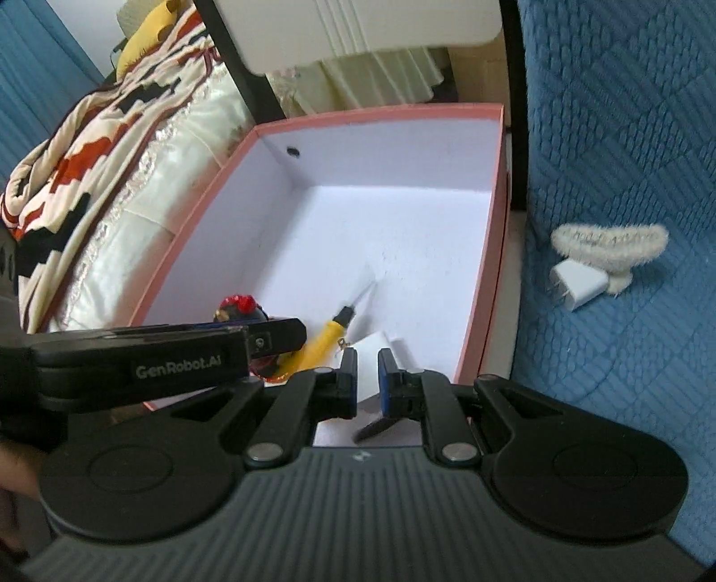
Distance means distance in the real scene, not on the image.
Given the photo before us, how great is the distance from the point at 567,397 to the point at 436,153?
27.9 cm

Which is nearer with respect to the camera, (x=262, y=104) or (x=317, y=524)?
(x=317, y=524)

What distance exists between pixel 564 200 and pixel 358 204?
0.824ft

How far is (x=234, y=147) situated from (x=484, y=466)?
449 mm

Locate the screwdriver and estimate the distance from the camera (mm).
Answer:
(329, 334), 314 mm

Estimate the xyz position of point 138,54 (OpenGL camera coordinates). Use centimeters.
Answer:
(-125.1, 122.9, -123.6)

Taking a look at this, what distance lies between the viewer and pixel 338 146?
38.4cm

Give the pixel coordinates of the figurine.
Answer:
(240,307)

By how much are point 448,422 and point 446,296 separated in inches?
10.34

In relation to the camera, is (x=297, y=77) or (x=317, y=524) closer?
(x=317, y=524)

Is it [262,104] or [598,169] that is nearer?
[598,169]

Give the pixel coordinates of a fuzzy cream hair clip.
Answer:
(609, 244)

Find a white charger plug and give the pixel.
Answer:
(577, 284)

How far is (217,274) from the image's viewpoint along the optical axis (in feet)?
1.251

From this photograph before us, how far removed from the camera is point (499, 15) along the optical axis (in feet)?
0.636

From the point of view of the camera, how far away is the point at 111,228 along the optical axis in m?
0.322

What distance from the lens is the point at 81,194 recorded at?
1.115ft

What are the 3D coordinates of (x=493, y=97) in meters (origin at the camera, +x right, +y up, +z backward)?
(0.406, 0.540, -0.856)

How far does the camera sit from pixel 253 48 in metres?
0.315

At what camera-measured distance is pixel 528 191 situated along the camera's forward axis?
27.8 cm

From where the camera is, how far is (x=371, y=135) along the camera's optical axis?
0.352 meters
